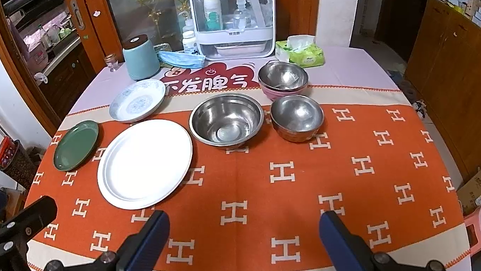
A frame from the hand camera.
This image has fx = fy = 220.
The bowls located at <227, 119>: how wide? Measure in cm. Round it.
15 cm.
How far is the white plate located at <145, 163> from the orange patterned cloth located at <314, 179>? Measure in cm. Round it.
35 cm.
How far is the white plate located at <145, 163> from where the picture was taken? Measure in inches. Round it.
17 in.
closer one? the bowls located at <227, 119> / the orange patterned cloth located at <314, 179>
The orange patterned cloth.
